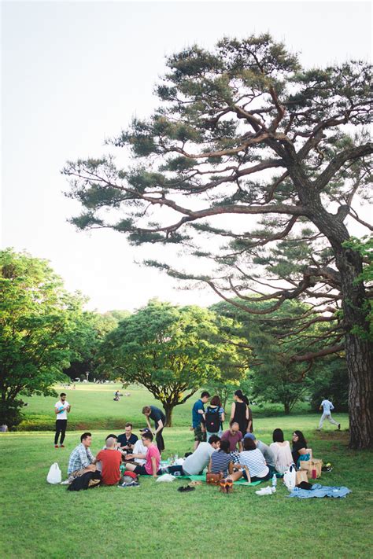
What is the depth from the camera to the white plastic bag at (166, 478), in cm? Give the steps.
Opposite edges: (156, 477), (175, 477)
Real size across the line of sight ≈ 33.5 cm
Size in the image = 175 - 156 = 19 px
Focal length ≈ 500 px
Distance = focal length · real size / size in the image = 500 · 33.5 / 19 = 881.6 cm
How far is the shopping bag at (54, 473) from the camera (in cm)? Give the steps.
Opposite edges: (54, 462), (54, 484)
Real size across the line of sight ≈ 39.8 cm
Size in the image = 484 - 462 = 22 px
Distance = focal length · real size / size in the image = 500 · 39.8 / 22 = 904.5 cm
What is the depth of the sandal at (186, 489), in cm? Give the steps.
Opposite edges: (177, 490), (194, 486)
Real size across the line of sight ≈ 29.6 cm
Size in the image = √((194 - 177)² + (490 - 486)²) = 17 px
Distance = focal length · real size / size in the image = 500 · 29.6 / 17 = 870.6 cm
